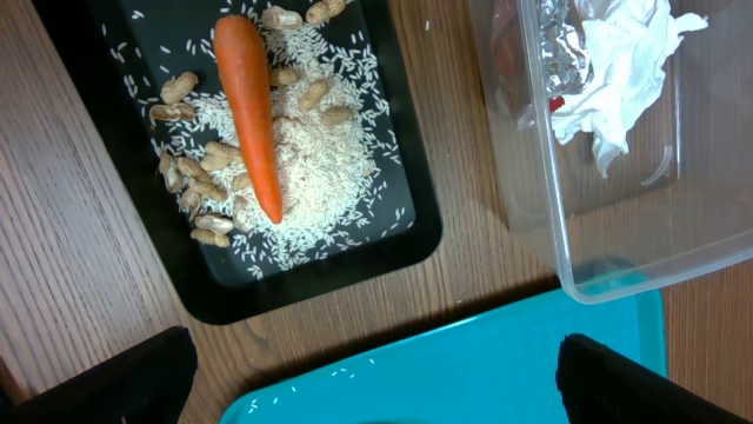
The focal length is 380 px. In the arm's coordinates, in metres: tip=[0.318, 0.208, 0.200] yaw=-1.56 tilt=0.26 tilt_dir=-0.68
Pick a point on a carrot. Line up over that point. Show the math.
Carrot: at (239, 45)
Spot straight below the gripper: (332, 190)
Offset right in the image ≈ -0.055 m
Offset up in the image ≈ 0.096 m
Image right, in the arm's axes = (cos(yaw), sin(yaw)) = (cos(-1.56), sin(-1.56)) = (0.011, -1.000)
Image up, in the arm's axes = (-sin(yaw), cos(yaw)) = (1.000, 0.011)
Move = offset right × image right + offset up × image up = -0.055 × (0.011, -1.000) + 0.096 × (1.000, 0.011) = (0.095, 0.056) m
Target = tip + move = (0.318, 0.208) + (0.095, 0.056) = (0.413, 0.264) m
Length of the move = √(0.095² + 0.056²) = 0.110 m
Lined up before moving (within 0.02 m)? 0.110 ≥ 0.02, so no
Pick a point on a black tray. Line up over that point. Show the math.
Black tray: at (224, 299)
Spot straight below the gripper: (332, 190)
Offset right in the image ≈ -0.085 m
Offset up in the image ≈ -0.081 m
Image right, in the arm's axes = (cos(yaw), sin(yaw)) = (cos(-1.56), sin(-1.56)) = (0.011, -1.000)
Image up, in the arm's axes = (-sin(yaw), cos(yaw)) = (1.000, 0.011)
Move = offset right × image right + offset up × image up = -0.085 × (0.011, -1.000) + (-0.081) × (1.000, 0.011) = (-0.082, 0.084) m
Target = tip + move = (0.318, 0.208) + (-0.082, 0.084) = (0.236, 0.292) m
Length of the move = √((-0.082)² + 0.084²) = 0.117 m
Lined up before moving (within 0.02 m)? 0.117 ≥ 0.02, so no
